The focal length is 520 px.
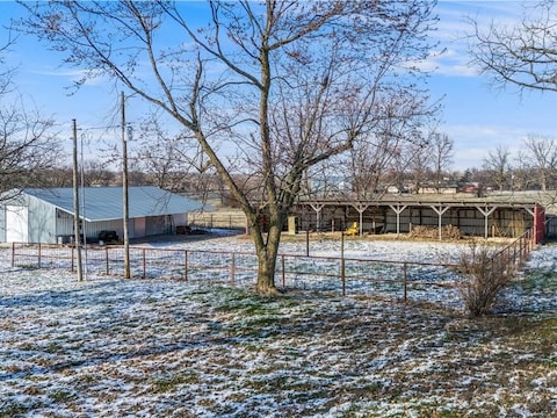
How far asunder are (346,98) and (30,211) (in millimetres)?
25390

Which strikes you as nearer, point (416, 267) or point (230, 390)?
point (230, 390)

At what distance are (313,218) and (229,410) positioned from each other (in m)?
32.0

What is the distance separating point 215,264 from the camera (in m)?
21.5

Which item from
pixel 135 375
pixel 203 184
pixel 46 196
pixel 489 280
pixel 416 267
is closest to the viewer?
pixel 135 375

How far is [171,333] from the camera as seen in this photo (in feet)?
34.1

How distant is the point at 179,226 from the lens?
125ft

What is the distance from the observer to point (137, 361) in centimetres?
866

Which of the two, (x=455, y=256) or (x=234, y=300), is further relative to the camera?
(x=455, y=256)

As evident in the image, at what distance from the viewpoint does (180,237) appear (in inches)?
1398

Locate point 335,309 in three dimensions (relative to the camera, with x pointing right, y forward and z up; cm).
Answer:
(136, 1249, -239)

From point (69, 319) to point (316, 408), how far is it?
719 cm

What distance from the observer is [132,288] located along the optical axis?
1541 cm

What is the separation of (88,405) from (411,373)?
15.3 feet

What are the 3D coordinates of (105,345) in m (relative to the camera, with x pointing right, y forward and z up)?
(-3.26, 9.64, -2.56)

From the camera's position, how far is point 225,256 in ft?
78.1

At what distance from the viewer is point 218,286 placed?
15.6 meters

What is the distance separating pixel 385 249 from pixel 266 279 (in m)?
14.1

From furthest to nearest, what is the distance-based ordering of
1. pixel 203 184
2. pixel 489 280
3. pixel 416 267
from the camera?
pixel 416 267
pixel 203 184
pixel 489 280

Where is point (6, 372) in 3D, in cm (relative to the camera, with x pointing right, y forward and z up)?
(-437, 816, -262)

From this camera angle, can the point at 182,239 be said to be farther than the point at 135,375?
Yes

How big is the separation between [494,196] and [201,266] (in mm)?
30651

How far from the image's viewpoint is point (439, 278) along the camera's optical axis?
56.1 ft
